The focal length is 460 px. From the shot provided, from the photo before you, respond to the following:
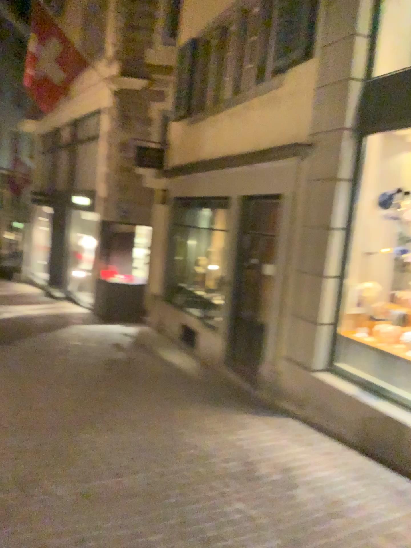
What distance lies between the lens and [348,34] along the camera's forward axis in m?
4.38

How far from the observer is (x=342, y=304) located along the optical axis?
15.0ft

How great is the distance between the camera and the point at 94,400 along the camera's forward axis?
15.9 feet

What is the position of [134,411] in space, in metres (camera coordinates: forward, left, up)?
(4.60, 0.70, -1.42)

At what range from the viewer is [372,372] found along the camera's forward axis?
14.2 feet

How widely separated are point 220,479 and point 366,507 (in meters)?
1.00

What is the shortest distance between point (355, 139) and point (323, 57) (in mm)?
931

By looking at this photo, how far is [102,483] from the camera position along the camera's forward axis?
3.19 metres

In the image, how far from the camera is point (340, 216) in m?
4.45

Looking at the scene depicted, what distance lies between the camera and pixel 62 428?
413 centimetres

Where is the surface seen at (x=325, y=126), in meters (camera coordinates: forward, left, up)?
(4.59, -1.20, 1.41)

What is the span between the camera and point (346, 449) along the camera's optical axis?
3.98 m

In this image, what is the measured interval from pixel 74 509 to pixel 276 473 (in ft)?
4.84

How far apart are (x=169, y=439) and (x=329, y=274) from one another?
2.17m

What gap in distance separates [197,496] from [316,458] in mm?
1178

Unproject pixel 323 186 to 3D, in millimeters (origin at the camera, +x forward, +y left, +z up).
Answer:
(4605, -1182, 815)

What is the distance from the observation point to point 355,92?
171 inches

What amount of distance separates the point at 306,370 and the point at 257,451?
1.17 m
